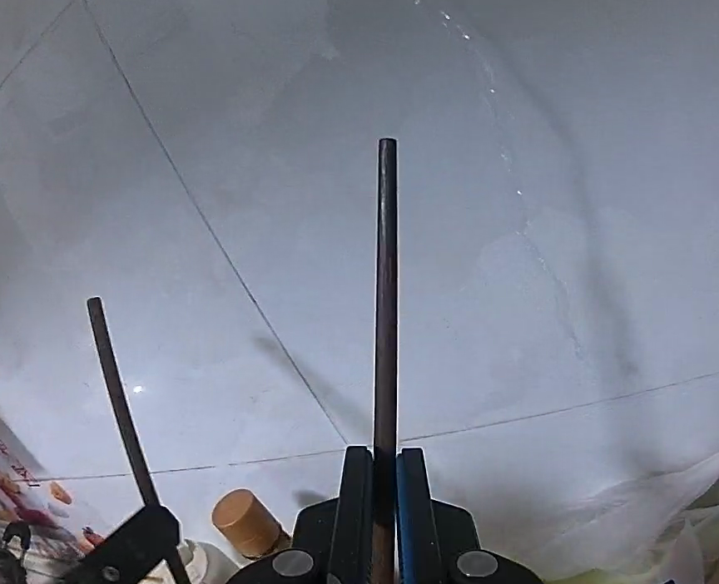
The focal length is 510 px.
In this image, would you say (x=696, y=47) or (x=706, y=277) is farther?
(x=706, y=277)

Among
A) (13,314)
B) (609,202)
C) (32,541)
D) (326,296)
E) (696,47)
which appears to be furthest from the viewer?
(32,541)

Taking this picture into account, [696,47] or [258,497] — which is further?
[258,497]

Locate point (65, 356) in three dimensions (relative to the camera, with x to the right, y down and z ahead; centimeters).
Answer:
(-20.7, 4.1, 31.7)

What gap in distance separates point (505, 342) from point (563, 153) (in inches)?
3.59

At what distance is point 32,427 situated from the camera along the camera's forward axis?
405 mm

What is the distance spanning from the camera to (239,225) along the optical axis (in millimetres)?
229

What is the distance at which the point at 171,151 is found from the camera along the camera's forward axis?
217mm

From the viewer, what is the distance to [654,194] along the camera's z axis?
0.180 metres

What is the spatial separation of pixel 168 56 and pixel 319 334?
0.147m

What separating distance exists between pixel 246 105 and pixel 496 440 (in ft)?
0.673

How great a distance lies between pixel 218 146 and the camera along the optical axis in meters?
0.211

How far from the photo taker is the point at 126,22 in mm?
188

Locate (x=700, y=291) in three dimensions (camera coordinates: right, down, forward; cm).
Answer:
(15.1, -0.3, 19.3)

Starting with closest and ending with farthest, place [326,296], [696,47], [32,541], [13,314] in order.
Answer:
[696,47] → [326,296] → [13,314] → [32,541]

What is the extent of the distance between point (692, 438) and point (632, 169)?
0.510ft

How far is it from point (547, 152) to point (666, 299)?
87 mm

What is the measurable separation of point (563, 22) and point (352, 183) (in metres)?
0.105

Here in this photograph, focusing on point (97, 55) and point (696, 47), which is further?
point (97, 55)

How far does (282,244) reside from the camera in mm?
229

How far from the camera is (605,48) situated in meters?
0.158

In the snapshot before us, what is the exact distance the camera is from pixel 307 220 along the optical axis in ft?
0.721

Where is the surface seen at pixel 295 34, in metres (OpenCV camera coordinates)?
(-0.026, -0.100, 0.181)
